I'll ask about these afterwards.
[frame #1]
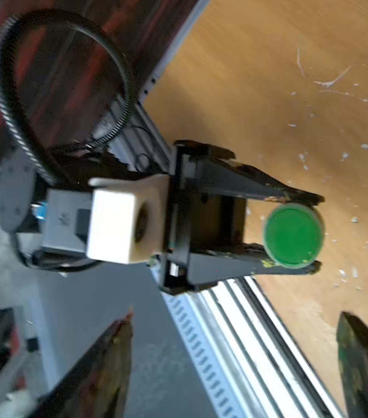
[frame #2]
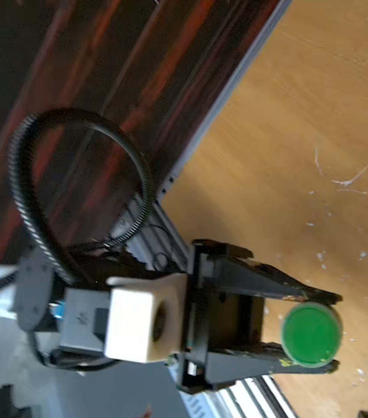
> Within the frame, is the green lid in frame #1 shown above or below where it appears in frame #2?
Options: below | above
above
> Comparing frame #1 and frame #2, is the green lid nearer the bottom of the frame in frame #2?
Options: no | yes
yes
